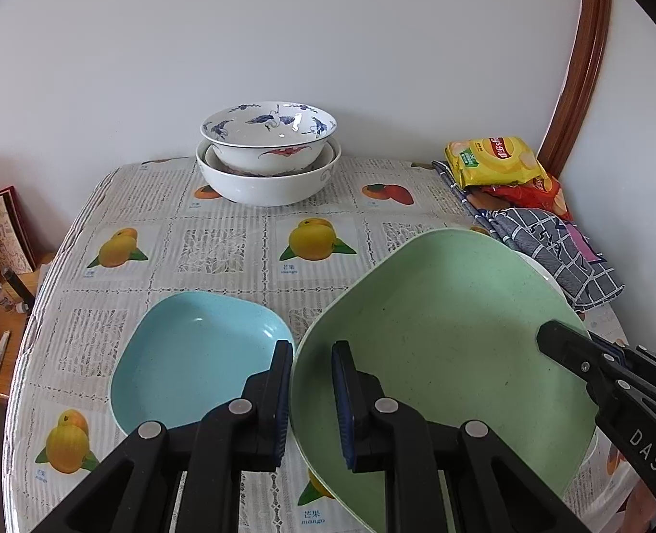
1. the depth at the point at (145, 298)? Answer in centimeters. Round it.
26
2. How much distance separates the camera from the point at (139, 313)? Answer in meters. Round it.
0.25
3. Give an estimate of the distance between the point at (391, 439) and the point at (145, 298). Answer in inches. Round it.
11
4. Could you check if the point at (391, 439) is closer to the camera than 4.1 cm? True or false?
False.
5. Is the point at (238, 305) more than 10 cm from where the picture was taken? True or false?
True.
